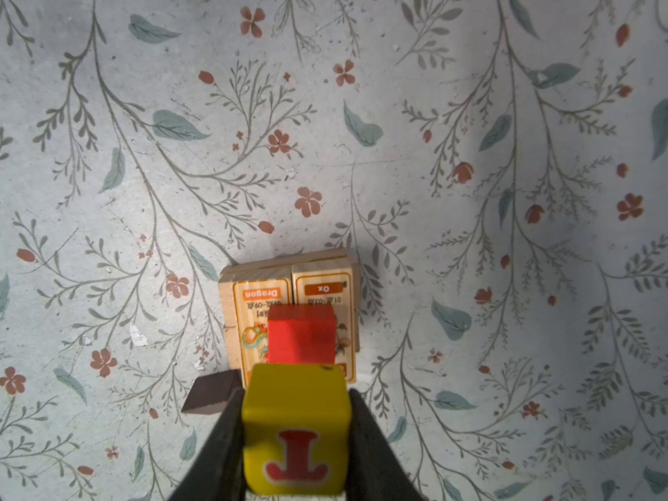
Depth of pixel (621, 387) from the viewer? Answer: 23.4 centimetres.
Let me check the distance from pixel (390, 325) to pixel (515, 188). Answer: 11.0 centimetres.
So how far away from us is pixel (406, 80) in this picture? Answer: 16.1 centimetres.
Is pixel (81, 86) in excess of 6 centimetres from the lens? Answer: Yes.
